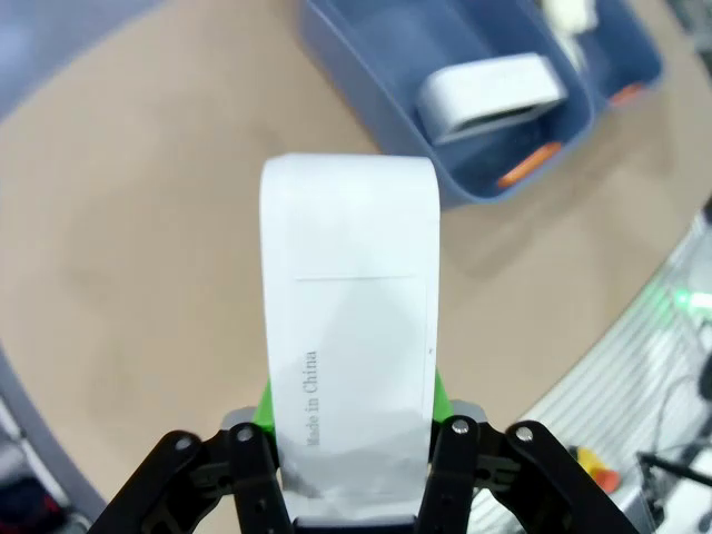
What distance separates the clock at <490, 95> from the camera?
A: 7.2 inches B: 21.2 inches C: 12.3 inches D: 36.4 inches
C

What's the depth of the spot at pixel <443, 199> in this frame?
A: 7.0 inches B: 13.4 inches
B

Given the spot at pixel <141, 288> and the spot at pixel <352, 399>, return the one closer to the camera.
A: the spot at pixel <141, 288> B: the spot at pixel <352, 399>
B

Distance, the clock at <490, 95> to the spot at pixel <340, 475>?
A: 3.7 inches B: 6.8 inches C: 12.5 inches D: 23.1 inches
C

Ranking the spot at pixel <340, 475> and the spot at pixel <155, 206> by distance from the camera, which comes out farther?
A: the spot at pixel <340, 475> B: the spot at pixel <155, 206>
B

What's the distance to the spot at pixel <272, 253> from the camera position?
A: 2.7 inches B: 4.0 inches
B

